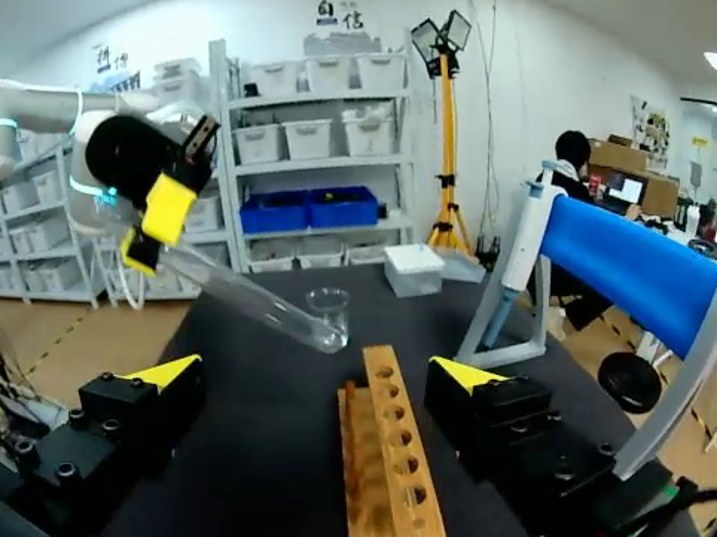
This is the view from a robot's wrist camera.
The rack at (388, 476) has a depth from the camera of 0.7 ft.
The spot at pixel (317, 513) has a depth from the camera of 0.8 ft.
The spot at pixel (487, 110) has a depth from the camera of 7.3 ft.
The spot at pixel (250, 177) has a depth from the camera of 7.3 ft.
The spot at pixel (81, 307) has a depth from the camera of 6.1 ft.
